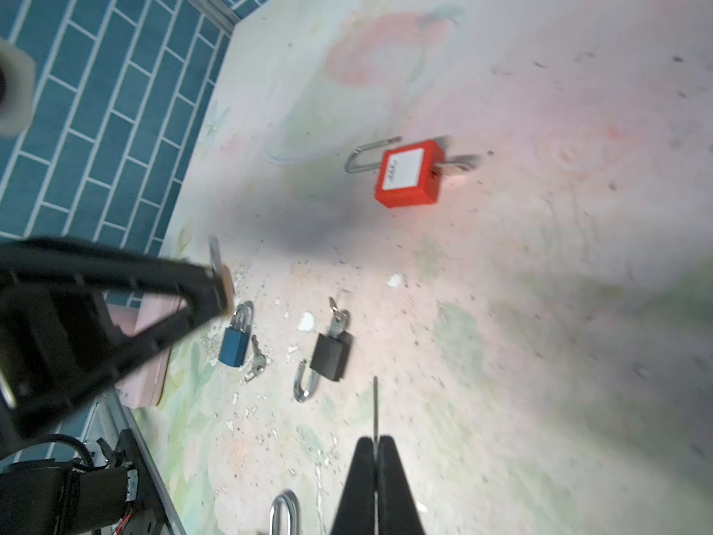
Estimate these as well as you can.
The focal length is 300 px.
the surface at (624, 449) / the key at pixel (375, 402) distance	138 millimeters
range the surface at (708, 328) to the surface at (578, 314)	46 millimeters
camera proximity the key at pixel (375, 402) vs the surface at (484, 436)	the surface at (484, 436)
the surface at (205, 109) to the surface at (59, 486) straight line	657 millimeters
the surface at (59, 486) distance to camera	357 millimeters
